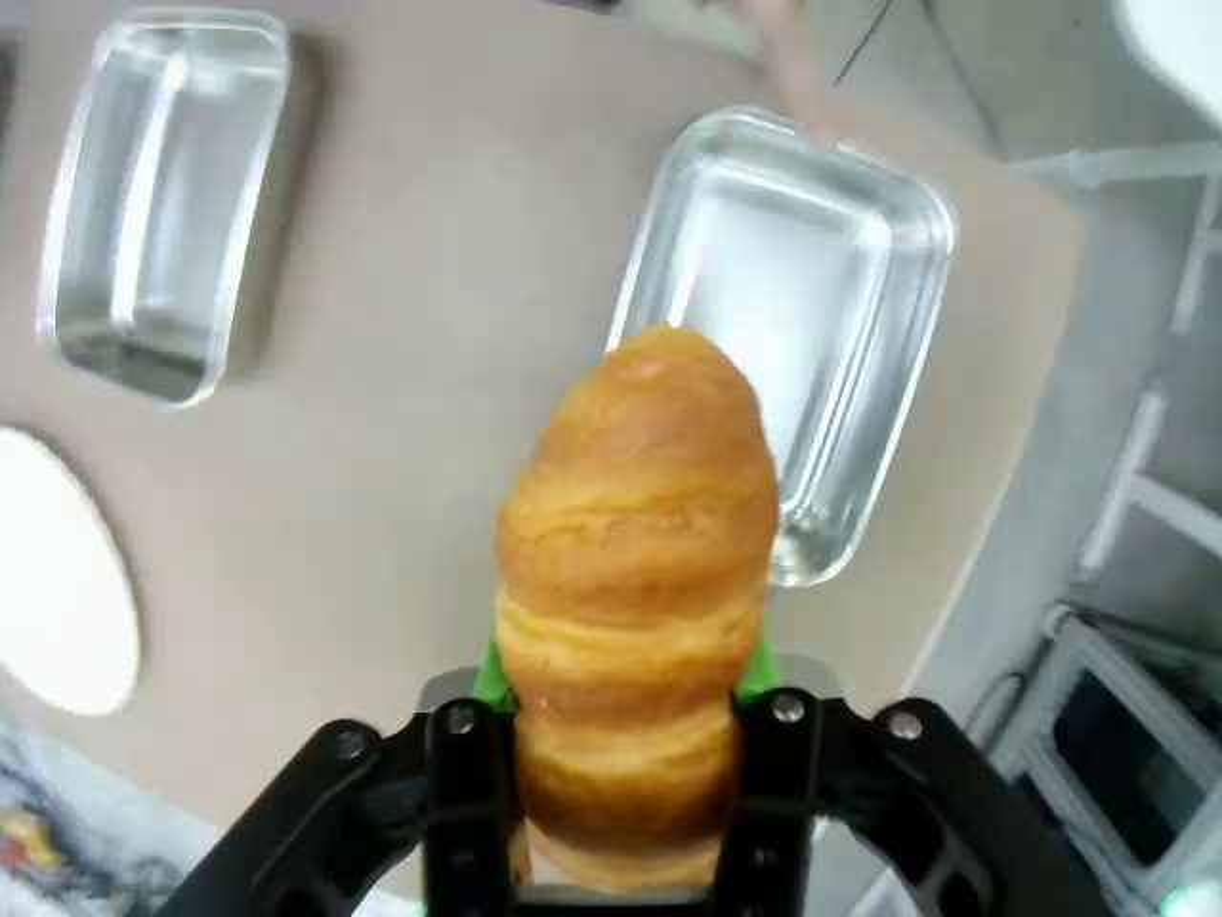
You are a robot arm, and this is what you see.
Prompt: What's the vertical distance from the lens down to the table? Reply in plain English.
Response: The camera is 33.0cm above the table.

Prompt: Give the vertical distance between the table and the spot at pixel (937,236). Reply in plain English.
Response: Relative to the table, the height of the spot at pixel (937,236) is 4.7cm.

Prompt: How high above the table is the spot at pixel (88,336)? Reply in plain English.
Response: Relative to the table, the height of the spot at pixel (88,336) is 3.0cm.

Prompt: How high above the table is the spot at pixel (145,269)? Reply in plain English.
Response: The spot at pixel (145,269) is 0.0cm above the table.

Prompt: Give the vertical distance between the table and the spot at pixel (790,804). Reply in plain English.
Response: The spot at pixel (790,804) is 26.3cm above the table.

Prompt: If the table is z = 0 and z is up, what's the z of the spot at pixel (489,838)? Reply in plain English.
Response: Relative to the table, the height of the spot at pixel (489,838) is 26.8cm.

